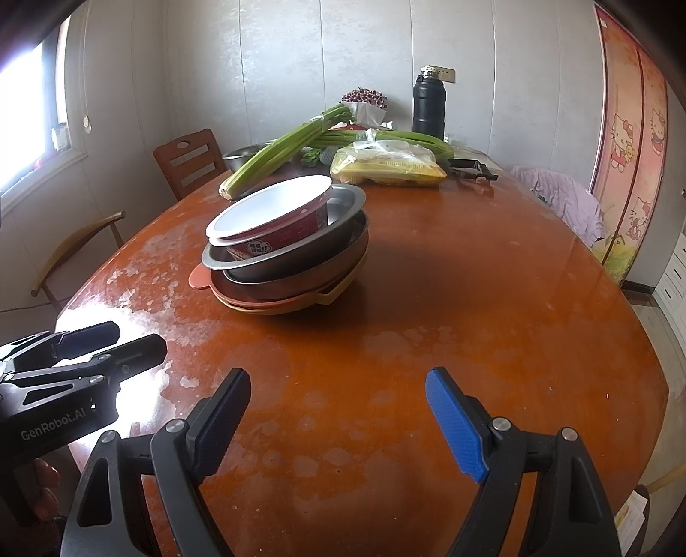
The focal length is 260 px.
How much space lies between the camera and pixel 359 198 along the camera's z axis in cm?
19.1

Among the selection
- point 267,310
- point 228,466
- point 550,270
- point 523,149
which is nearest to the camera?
point 228,466

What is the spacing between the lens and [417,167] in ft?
1.367

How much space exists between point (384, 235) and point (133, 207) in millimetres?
1255

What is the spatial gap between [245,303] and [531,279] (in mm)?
292

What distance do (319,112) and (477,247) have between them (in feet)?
3.570

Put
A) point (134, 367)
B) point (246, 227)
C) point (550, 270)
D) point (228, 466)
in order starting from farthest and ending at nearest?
1. point (550, 270)
2. point (246, 227)
3. point (228, 466)
4. point (134, 367)

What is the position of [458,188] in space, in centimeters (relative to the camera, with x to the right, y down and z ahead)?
(23.9, -22.3, 45.5)

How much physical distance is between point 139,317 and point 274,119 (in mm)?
1197

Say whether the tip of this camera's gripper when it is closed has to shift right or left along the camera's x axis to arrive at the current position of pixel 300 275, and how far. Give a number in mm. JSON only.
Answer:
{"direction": "left", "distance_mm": 27}

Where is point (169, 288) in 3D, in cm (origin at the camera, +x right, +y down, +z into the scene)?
(-19.3, -1.3, 25.4)

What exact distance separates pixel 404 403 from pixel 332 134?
0.600m

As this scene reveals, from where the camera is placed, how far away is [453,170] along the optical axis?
1.710 feet

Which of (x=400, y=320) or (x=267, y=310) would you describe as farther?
(x=400, y=320)

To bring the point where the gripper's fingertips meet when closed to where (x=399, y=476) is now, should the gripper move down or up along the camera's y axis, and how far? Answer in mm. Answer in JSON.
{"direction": "down", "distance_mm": 62}

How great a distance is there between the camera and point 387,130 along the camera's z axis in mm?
652

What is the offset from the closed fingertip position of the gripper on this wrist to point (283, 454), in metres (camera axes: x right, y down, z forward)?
(-0.034, 0.054, 0.004)

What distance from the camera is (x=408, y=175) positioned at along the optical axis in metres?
0.419

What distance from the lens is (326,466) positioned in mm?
127

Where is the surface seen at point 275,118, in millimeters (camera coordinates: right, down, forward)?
(-304, -869, 1015)

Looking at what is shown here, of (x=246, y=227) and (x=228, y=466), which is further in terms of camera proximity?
(x=246, y=227)

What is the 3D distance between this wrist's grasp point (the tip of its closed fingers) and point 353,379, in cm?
4.5

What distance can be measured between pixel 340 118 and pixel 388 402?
2.112 feet

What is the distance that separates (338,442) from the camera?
0.453 ft

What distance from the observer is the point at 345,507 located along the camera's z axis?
0.356 ft

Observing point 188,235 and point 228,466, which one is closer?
point 228,466

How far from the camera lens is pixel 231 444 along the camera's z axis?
135mm
